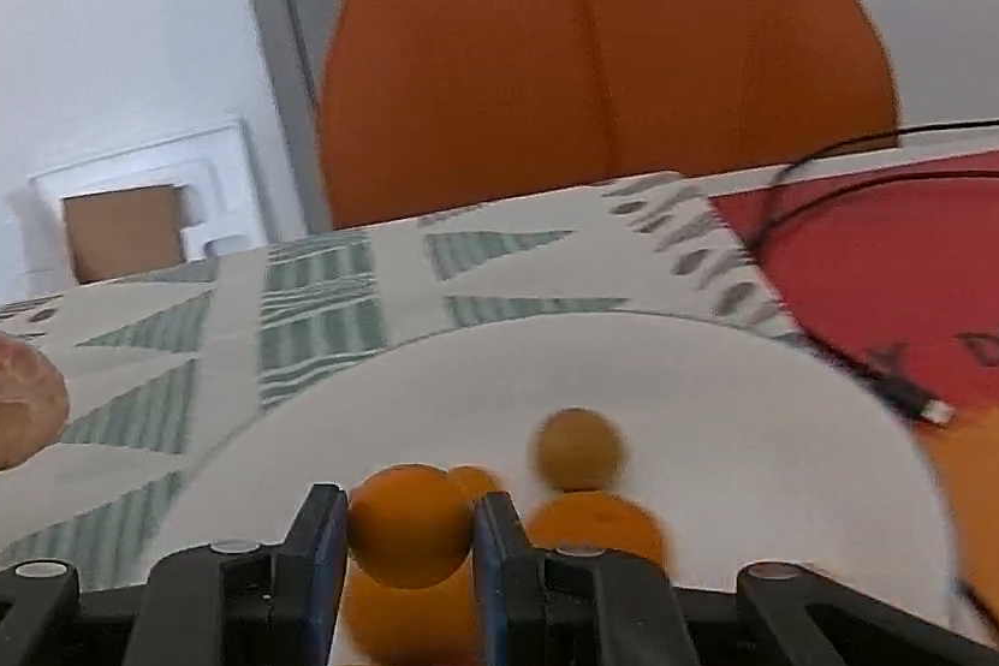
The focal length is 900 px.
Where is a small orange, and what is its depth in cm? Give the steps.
Position in the image: (408, 527)
Opposite edges: (406, 589), (423, 465)
Apparent size = √((423 - 406)² + (589 - 465)²) = 125 px
True size ≈ 1.9 cm
Distance from the camera = focal length · true size / apparent size = 900 · 1.9 / 125 = 13.7 cm
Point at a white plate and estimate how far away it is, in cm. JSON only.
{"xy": [813, 449], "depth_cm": 22.7}
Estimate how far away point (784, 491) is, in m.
0.227
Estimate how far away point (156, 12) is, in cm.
159.3
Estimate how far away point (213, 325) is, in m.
0.429
